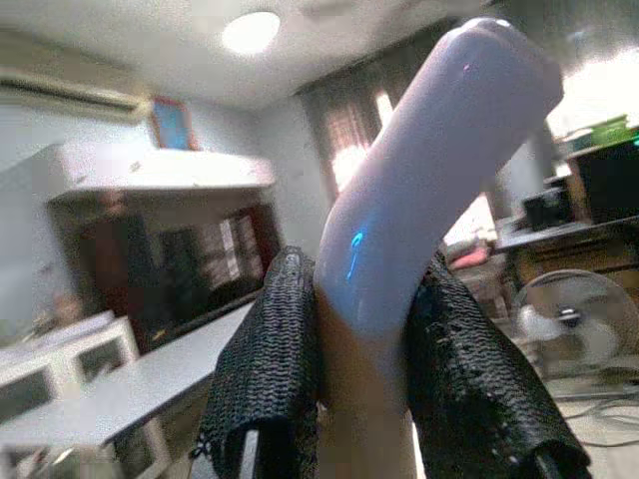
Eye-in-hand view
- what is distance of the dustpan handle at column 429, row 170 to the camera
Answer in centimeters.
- The depth is 6.9 cm.
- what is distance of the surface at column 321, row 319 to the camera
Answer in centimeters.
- The depth is 7.8 cm.
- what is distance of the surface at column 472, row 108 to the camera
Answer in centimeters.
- The depth is 6.7 cm.
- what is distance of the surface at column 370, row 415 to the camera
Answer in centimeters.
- The depth is 7.8 cm.
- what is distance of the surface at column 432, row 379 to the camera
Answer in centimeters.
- The depth is 6.2 cm.
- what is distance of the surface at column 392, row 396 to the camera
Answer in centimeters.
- The depth is 7.6 cm.
